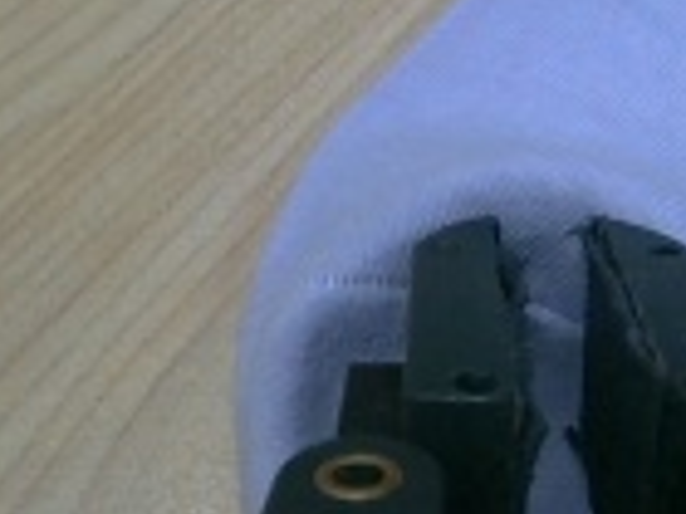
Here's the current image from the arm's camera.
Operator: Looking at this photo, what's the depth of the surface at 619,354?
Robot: around 8.3 centimeters
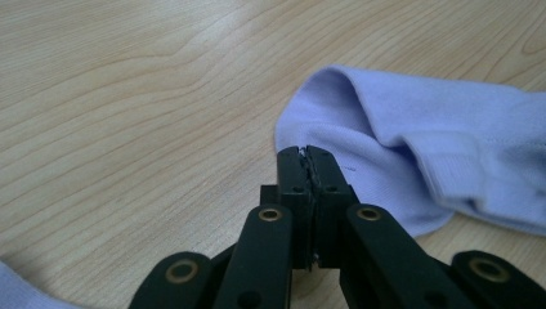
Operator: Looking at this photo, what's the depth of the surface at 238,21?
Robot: around 16.5 centimeters
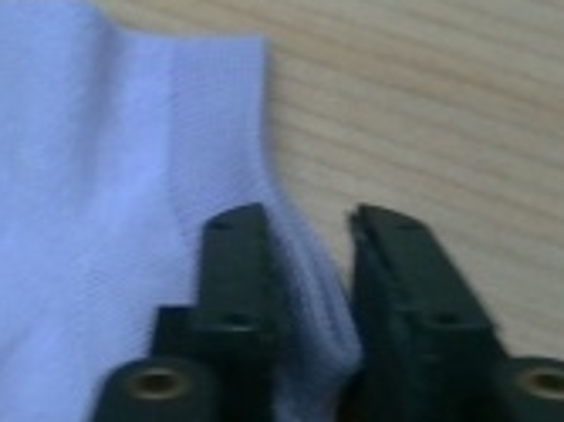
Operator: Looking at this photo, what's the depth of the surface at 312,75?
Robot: around 13.6 centimeters
